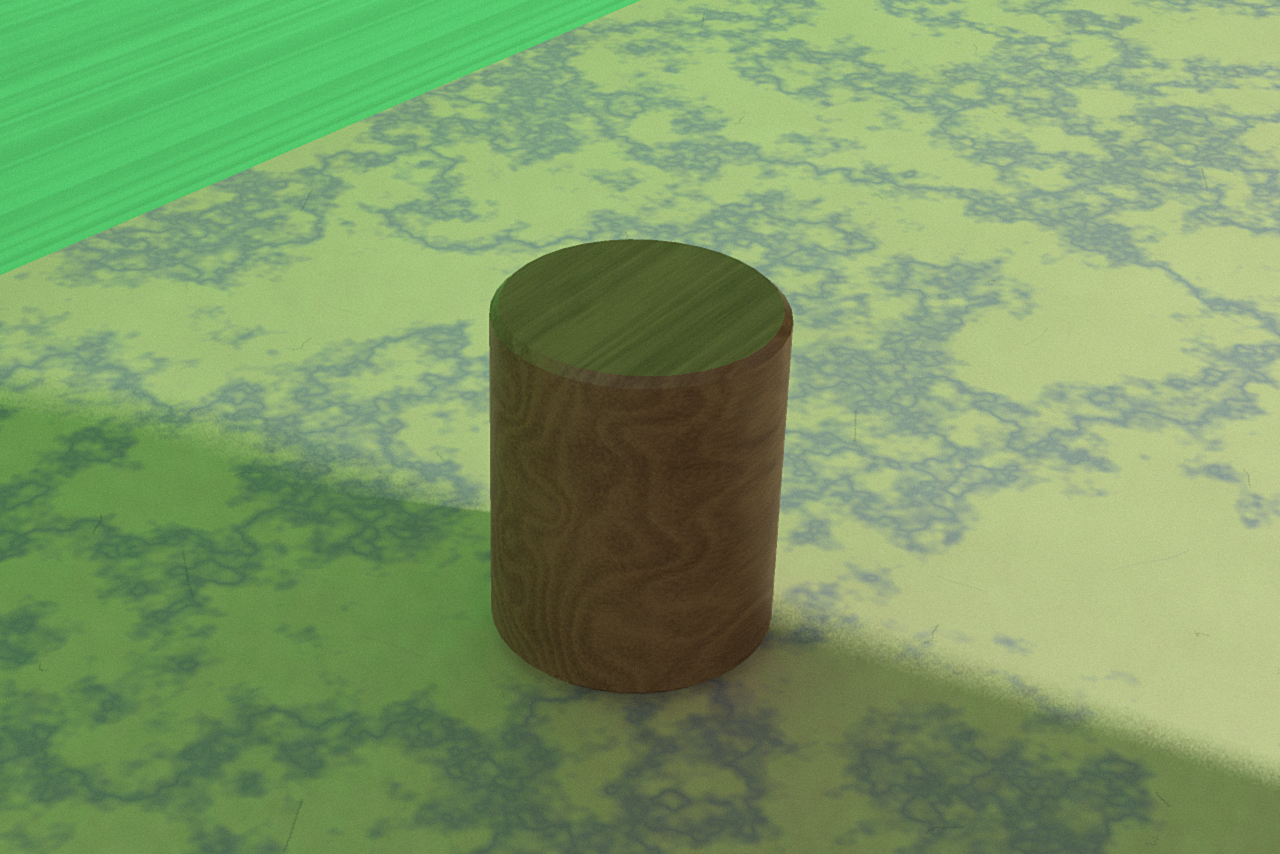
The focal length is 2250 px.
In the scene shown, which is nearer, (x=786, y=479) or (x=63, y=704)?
(x=63, y=704)

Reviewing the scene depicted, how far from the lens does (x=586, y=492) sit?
0.346 metres

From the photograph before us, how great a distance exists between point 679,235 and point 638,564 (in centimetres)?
17.0

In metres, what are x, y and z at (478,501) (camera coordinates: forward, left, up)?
(0.413, 0.030, -0.014)

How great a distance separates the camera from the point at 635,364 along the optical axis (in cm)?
33.8

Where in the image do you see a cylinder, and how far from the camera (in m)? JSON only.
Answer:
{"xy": [636, 462], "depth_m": 0.341}

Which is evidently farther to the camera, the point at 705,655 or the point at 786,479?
the point at 786,479

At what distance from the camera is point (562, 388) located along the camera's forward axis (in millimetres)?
338

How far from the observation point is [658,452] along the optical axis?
0.341 m

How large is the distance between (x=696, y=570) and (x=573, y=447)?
0.097 feet

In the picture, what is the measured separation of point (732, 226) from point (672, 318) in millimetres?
166

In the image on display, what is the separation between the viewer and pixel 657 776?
0.349 meters

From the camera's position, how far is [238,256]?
493 mm

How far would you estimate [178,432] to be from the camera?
43.1 cm

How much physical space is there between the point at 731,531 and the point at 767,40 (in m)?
0.283

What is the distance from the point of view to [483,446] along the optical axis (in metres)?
0.430

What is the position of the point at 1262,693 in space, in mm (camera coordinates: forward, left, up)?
(371, -103, -44)

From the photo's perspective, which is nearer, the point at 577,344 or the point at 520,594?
the point at 577,344
